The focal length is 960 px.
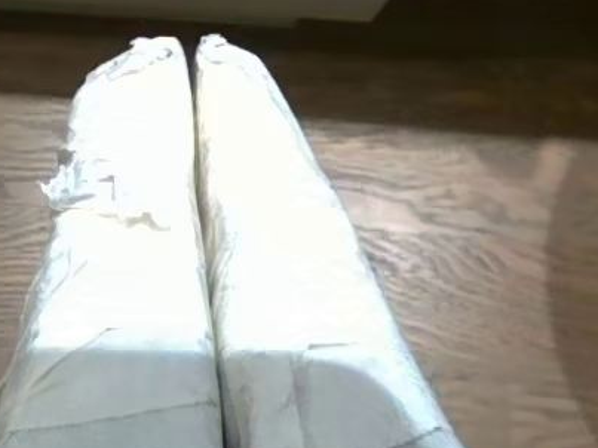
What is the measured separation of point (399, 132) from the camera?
0.940 meters

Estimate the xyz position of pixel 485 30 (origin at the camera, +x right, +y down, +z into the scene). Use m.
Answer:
(0.178, -0.191, 0.976)

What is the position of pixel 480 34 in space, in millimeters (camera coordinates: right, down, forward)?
(172, -186, 973)

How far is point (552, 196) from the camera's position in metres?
0.961

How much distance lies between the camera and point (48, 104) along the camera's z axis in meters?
0.874

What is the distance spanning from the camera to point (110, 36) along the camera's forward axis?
896mm

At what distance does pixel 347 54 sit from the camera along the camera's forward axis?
0.943m

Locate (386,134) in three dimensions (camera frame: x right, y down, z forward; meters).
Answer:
(0.079, -0.087, 0.938)

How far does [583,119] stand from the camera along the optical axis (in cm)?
98.1

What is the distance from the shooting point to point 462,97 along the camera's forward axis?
0.959m

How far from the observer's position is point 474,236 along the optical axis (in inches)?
36.94

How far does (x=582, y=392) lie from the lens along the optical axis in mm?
938
